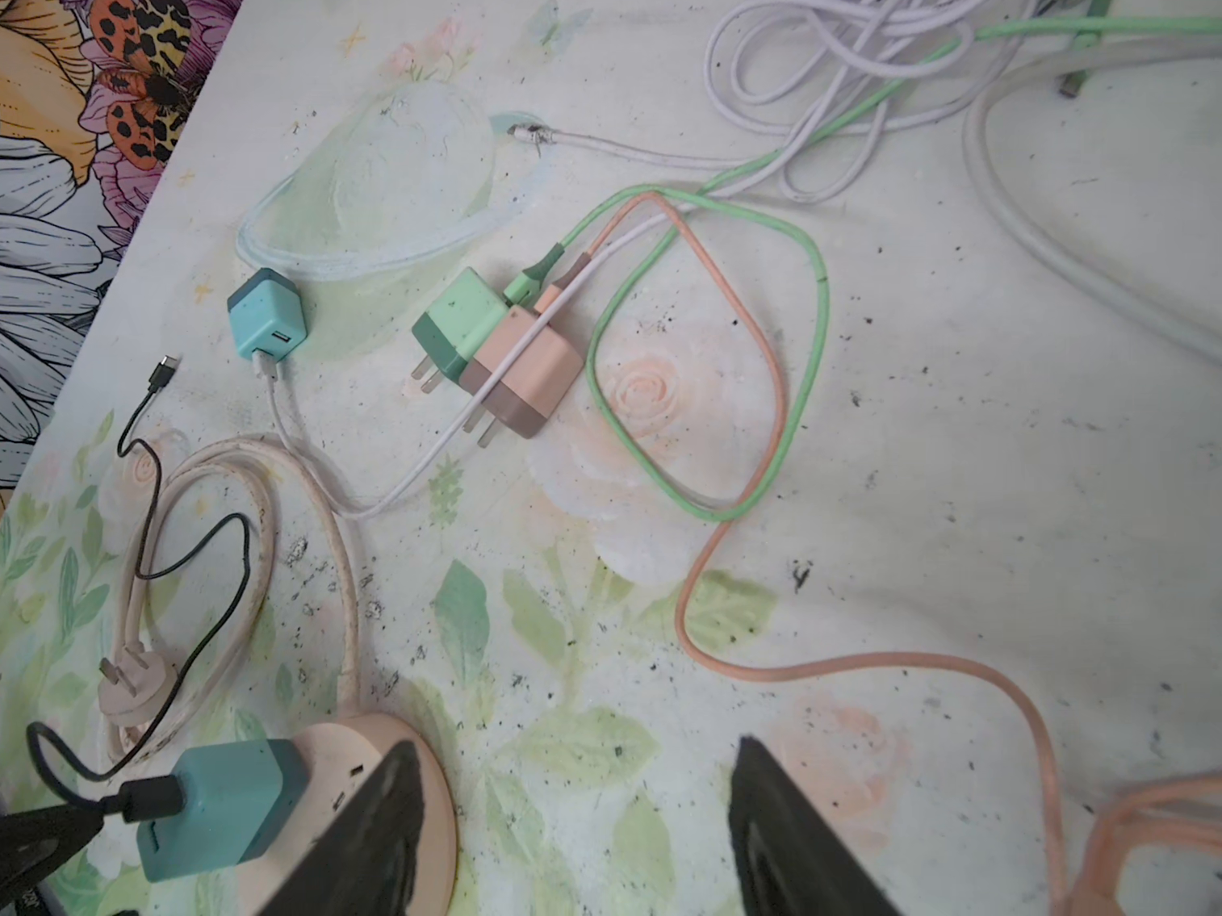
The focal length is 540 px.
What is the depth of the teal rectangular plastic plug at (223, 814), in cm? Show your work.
Physical span ≈ 4.7 cm
Opposite edges: (208, 746), (234, 864)
Apparent span = √((234 - 208)² + (864 - 746)²) = 121 px
Depth = focal length × physical span / apparent span = 540 × 4.7 / 121 = 21.0 cm
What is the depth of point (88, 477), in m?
0.434
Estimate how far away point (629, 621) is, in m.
0.225
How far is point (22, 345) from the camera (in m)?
0.503
